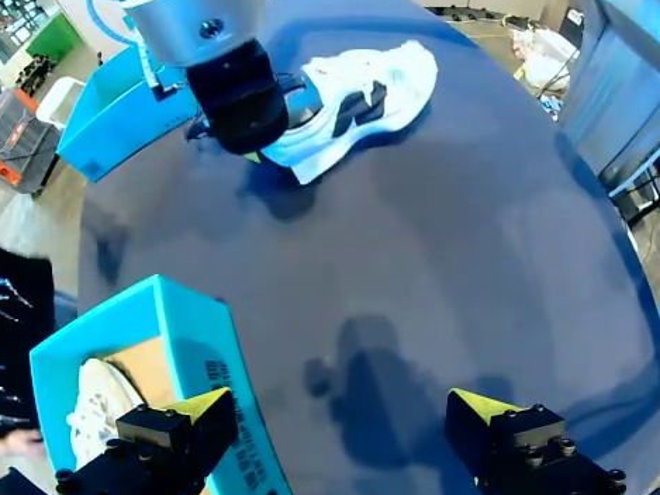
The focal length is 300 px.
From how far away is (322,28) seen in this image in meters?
0.601

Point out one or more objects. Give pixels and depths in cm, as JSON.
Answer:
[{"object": "white shoe", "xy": [365, 93], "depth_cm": 35.4}]

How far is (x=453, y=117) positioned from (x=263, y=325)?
0.434 metres

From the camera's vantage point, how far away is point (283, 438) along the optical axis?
0.970ft

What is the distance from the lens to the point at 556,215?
1.143 feet

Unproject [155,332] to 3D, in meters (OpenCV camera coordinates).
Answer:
(-0.242, 0.110, 0.348)

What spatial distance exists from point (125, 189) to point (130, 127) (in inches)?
5.02

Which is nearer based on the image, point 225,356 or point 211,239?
point 225,356

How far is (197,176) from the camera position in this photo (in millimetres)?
459

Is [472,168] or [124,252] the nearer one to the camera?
[472,168]

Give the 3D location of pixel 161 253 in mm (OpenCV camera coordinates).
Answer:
(-265, 4, 415)

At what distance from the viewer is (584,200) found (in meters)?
0.350

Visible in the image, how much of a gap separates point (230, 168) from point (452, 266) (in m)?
0.364

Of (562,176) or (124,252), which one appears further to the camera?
(124,252)

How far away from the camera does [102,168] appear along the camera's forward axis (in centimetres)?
50.6

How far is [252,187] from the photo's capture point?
1.410 ft

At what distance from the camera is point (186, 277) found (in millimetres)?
391

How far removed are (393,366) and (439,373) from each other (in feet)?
0.182
